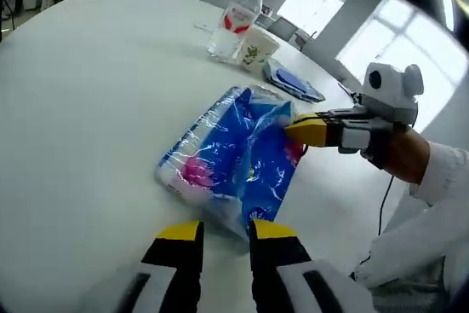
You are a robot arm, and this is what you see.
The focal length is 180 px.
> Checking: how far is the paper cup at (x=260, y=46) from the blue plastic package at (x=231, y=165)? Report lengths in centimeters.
roughly 26.0 centimetres
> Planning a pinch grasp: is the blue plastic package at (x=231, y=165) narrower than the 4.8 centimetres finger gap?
no
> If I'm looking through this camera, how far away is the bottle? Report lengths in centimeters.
roughly 24.5 centimetres
